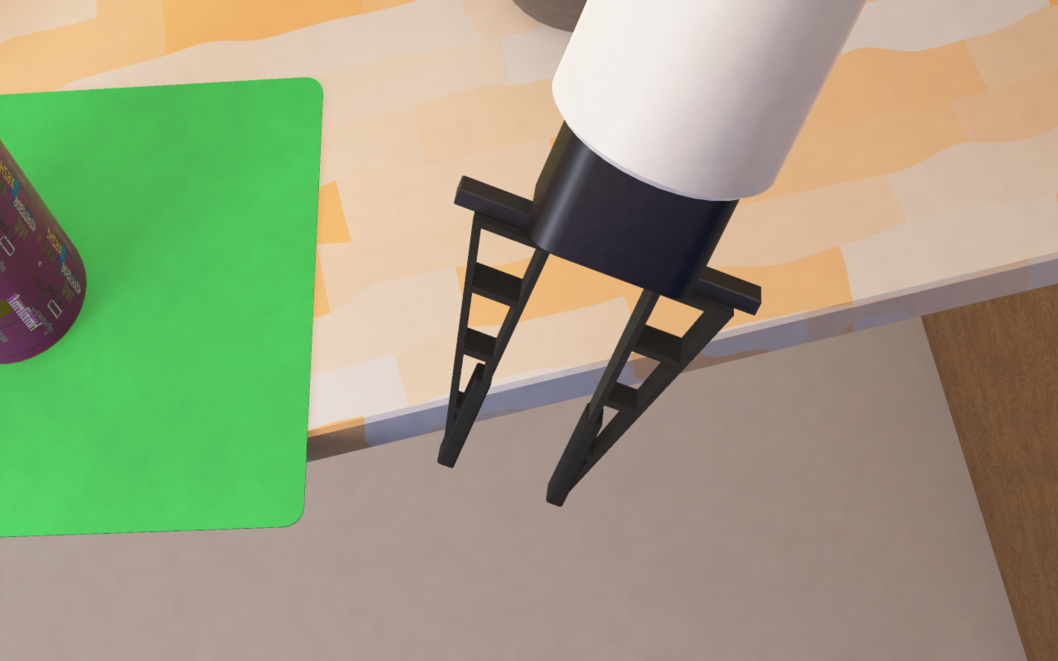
sensor-to-point at (617, 202) distance: 67.6 cm
viewer distance to the point at (700, 63): 63.5 cm
camera range gap the point at (764, 512) over the point at (669, 106): 117.7 cm
